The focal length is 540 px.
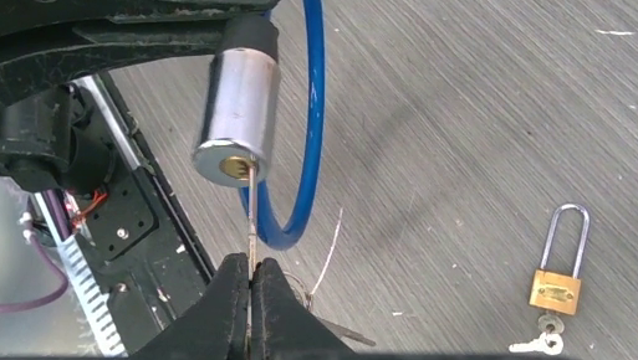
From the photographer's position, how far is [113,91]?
572 millimetres

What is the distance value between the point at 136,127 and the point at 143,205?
9.1 cm

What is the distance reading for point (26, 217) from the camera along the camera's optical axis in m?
0.555

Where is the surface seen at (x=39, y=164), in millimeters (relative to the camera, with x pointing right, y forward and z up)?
(-233, 425, 13)

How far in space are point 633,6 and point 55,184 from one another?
0.492m

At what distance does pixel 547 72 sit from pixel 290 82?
0.705 feet

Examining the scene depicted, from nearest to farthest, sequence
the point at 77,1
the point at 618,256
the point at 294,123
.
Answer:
1. the point at 77,1
2. the point at 618,256
3. the point at 294,123

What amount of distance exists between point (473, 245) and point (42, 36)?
34.0cm

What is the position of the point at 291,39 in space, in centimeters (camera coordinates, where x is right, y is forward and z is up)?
(-2.7, 52.1, 13.4)

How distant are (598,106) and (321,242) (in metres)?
0.235

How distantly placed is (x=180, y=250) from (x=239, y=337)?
42.6 centimetres

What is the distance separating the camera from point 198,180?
0.512 metres

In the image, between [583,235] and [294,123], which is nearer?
[583,235]

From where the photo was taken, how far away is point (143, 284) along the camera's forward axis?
1.629 feet

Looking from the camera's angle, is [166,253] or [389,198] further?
[166,253]

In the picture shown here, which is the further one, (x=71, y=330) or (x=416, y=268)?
(x=71, y=330)

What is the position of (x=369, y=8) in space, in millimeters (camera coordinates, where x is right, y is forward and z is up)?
(45, 505, 156)

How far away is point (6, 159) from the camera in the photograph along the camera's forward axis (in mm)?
409

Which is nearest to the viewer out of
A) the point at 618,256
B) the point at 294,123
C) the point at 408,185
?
the point at 618,256

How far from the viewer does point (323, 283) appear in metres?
0.451

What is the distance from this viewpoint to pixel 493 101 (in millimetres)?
451

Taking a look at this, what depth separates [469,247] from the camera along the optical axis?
0.426 metres

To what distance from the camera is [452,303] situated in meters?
0.419
